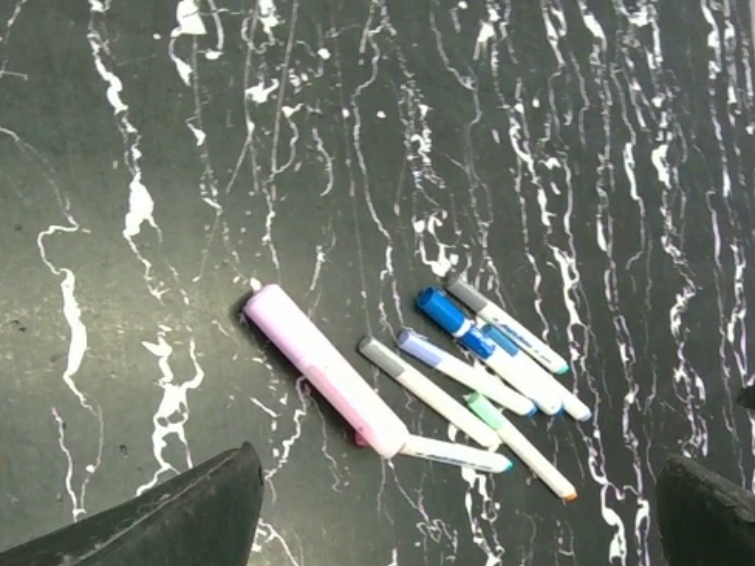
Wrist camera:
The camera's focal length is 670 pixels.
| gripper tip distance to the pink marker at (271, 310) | 0.229 m. |
